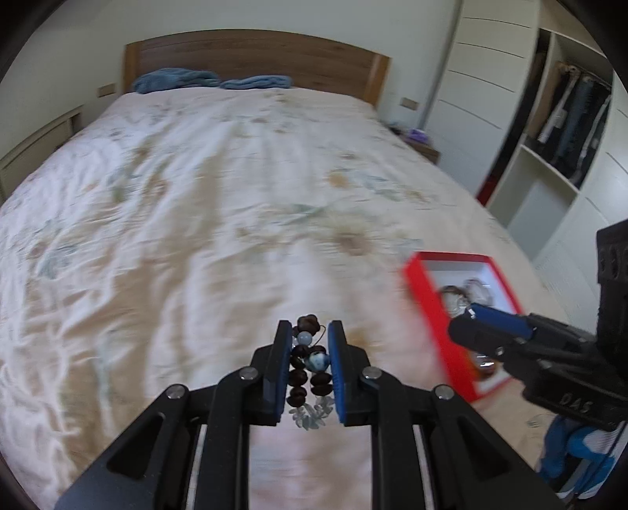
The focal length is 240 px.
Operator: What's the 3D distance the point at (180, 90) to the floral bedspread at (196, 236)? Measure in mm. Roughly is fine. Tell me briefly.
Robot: About 1142 mm, straight-line.
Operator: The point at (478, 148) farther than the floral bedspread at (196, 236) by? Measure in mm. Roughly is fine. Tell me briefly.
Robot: Approximately 900 mm.
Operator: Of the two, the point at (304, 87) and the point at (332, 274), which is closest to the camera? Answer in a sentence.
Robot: The point at (332, 274) is nearer.
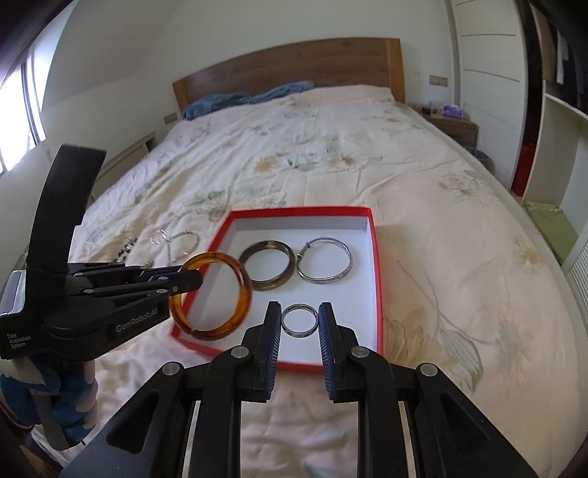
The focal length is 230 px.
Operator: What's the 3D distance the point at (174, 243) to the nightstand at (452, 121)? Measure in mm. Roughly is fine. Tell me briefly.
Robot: About 1686 mm, straight-line.
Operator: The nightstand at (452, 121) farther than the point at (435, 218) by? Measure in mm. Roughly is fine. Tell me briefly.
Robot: Approximately 807 mm.
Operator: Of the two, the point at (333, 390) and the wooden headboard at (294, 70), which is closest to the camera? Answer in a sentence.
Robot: The point at (333, 390) is nearer.
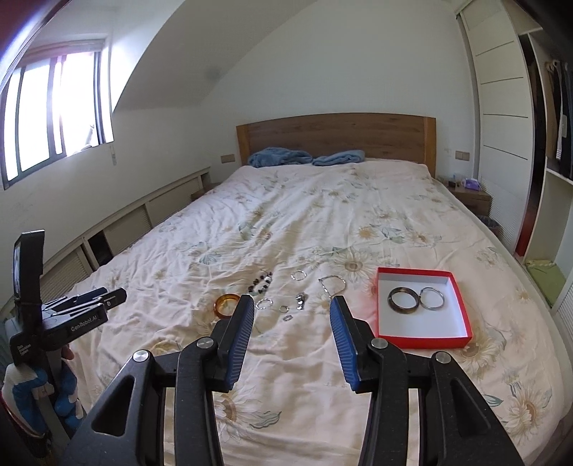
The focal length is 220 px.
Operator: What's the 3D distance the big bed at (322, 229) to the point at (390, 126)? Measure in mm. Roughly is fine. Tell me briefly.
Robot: About 1438 mm, straight-line.
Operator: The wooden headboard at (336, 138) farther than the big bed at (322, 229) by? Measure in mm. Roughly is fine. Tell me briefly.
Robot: Approximately 951 mm.
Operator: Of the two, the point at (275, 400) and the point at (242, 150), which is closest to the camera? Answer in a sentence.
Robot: The point at (275, 400) is nearer.
